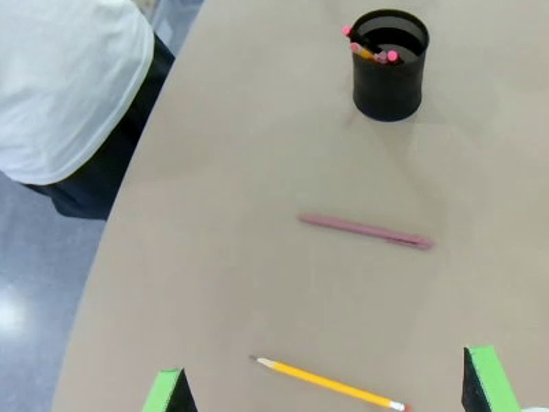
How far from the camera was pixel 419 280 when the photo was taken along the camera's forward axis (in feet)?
1.562

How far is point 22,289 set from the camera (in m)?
1.648

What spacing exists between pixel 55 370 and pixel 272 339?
1320 mm

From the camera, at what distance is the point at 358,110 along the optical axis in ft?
1.874

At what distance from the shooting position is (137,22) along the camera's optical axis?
79.2 cm

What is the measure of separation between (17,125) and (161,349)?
0.405 metres

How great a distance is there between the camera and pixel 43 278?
1.649 metres

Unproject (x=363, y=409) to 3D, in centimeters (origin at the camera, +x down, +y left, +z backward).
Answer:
(19.1, -8.1, -43.5)

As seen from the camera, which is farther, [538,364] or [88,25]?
[88,25]

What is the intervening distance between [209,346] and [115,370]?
108mm

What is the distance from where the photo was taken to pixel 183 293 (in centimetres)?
51.6

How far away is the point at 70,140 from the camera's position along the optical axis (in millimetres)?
726

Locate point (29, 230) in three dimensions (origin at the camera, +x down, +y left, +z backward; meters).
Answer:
(0.080, 0.936, -1.746)

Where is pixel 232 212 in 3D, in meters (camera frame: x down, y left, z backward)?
(0.007, 0.046, -0.545)

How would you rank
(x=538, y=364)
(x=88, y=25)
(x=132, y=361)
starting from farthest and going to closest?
(x=88, y=25), (x=132, y=361), (x=538, y=364)

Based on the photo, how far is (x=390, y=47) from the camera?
52.7 centimetres

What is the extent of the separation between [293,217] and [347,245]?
6.6cm

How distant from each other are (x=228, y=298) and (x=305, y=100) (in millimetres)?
251

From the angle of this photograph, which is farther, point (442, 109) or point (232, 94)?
point (232, 94)

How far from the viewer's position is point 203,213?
55.0 centimetres

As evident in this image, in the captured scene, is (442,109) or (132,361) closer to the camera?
(132,361)

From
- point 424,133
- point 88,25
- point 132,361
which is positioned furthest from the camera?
point 88,25

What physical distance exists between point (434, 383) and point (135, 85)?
63.9 cm
